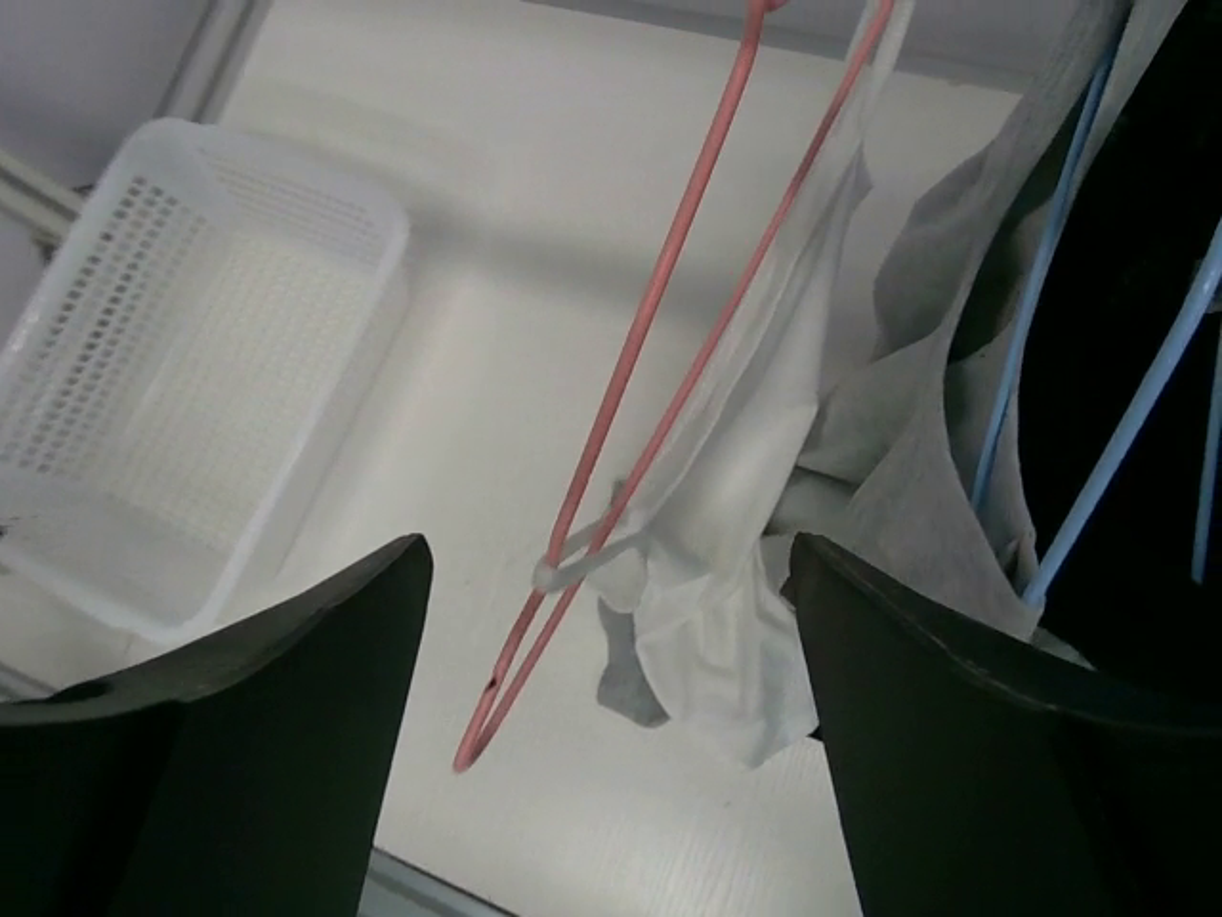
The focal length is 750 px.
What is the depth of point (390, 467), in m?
0.602
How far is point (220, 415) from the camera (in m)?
0.630
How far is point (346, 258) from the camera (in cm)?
63.1
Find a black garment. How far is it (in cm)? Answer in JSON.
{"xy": [1127, 602], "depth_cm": 25.2}
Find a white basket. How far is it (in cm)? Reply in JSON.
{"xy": [193, 354], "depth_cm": 64.7}
